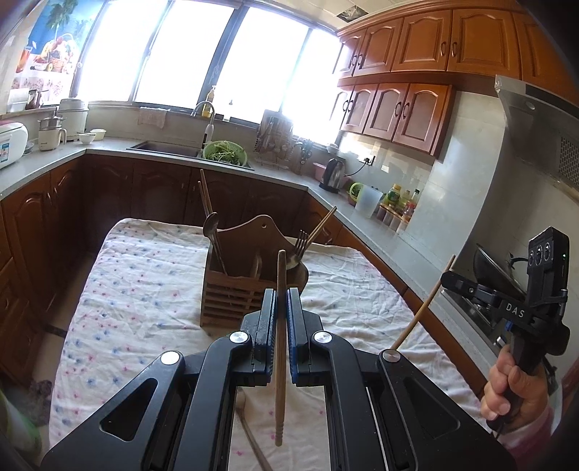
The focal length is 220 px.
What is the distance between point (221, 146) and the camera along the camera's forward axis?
1417 mm

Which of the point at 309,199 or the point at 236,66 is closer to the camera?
the point at 309,199

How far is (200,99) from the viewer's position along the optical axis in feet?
4.97

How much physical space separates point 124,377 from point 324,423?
28.2cm

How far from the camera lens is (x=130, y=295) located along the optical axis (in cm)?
32.3

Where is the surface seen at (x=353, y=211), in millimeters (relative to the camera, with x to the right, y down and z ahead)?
(412, -143, 1179)

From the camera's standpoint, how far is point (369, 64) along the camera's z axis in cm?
108.4

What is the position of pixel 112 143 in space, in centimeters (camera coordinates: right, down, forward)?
(-110.1, -62.5, 107.9)

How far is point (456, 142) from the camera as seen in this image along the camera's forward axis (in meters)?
0.73

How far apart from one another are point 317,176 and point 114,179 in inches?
57.93

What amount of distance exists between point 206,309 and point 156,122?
164.0 cm

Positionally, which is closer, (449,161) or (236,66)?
(449,161)

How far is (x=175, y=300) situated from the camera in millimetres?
358

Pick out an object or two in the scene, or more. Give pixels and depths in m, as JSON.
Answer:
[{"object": "cloth-covered desk", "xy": [145, 290], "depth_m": 0.349}, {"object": "fork", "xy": [299, 245], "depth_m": 0.363}, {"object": "spoon", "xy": [211, 226], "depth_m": 0.296}, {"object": "wooden utensil holder", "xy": [239, 290], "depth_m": 0.308}]

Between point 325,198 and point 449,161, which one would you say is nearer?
point 449,161

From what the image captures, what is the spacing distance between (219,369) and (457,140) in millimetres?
1204

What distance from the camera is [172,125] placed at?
1410mm

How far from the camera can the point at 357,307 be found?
1.665 ft
